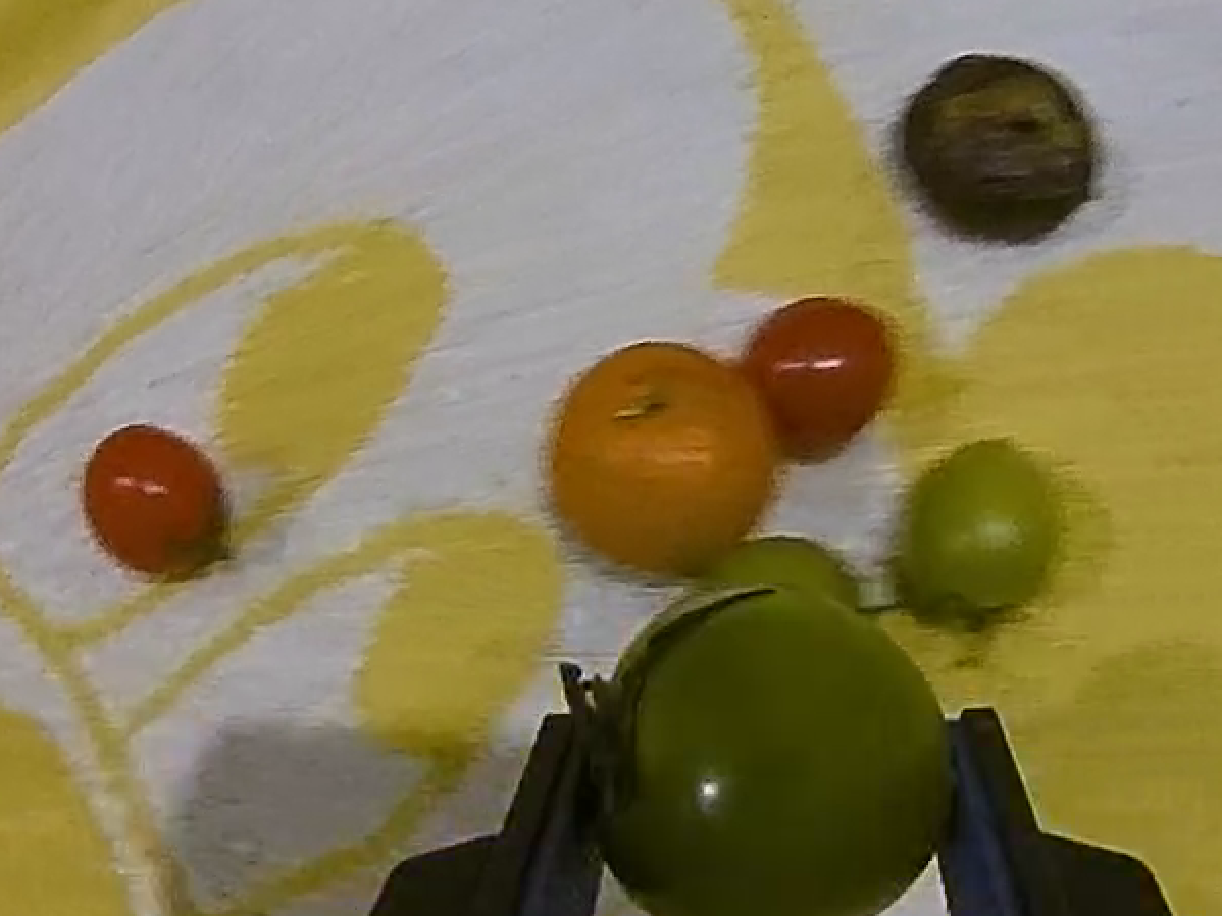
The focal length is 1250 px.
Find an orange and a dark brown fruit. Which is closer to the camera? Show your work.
Orange: pixel (662, 449), depth ≈ 19.6 cm
Dark brown fruit: pixel (1002, 145), depth ≈ 23.5 cm
Comparison: 19.6 < 23.5
Answer: orange
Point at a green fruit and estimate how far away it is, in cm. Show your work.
Position in the image: (980, 531)
Opposite edges: (967, 623), (991, 439)
Size in pixels = √((991 - 967)² + (623 - 439)²) = 186 px
Actual size ≈ 3.1 cm
Depth = focal length × actual size / size in pixels = 1250 × 3.1 / 186 = 20.8 cm
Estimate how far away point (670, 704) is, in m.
0.104
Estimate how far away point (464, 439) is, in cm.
22.7
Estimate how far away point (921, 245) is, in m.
0.249
